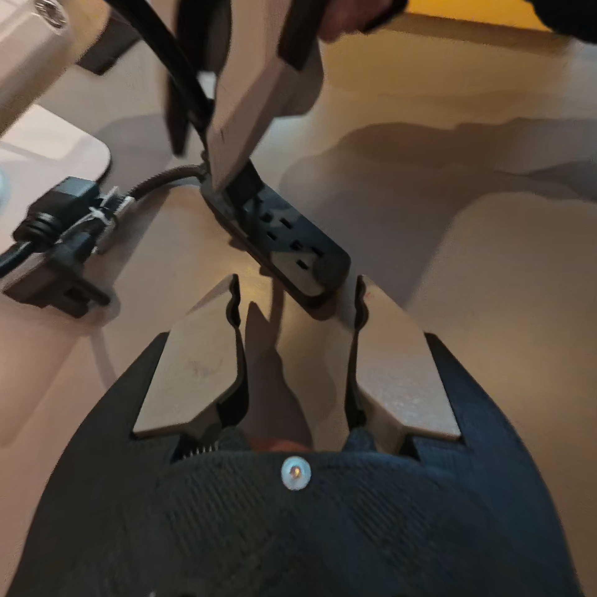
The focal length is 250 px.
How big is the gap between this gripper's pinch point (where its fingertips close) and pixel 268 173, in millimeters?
107

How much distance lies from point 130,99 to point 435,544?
36.0cm

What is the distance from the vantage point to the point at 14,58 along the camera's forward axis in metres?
0.12

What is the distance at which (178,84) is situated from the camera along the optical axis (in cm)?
10.4

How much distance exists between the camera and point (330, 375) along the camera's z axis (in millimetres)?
156

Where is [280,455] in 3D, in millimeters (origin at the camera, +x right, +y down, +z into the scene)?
(-4, 33, 53)

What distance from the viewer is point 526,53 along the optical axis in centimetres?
23.8

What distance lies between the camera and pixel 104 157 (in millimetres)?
216

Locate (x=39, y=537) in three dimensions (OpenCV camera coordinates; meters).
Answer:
(-0.046, 0.043, 0.045)

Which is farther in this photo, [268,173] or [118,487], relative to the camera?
[268,173]

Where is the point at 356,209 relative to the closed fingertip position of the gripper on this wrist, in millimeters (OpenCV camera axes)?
(45, -54, 40)

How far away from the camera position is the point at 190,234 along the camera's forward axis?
192mm

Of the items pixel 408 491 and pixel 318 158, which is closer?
pixel 408 491

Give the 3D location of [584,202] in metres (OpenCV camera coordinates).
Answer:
(0.212, -0.071, 0.185)

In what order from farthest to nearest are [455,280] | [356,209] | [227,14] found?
[356,209]
[455,280]
[227,14]

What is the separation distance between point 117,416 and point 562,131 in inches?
13.57

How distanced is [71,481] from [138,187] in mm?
206

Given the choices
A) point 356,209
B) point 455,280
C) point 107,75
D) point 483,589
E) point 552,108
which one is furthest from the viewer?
point 107,75

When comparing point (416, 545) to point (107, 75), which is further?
point (107, 75)

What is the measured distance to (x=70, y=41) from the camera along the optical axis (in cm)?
15.0

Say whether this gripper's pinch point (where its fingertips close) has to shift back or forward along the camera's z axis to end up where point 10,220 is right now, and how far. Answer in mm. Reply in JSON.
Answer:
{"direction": "forward", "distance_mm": 46}

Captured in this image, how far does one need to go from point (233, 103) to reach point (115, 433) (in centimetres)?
11.7

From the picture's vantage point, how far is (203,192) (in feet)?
0.58

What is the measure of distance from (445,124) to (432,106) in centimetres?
2.2

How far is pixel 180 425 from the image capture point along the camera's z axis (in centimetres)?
6.2

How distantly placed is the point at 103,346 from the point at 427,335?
19.3 centimetres

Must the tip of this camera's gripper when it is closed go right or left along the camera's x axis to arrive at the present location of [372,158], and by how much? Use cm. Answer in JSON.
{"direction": "right", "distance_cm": 6.1}
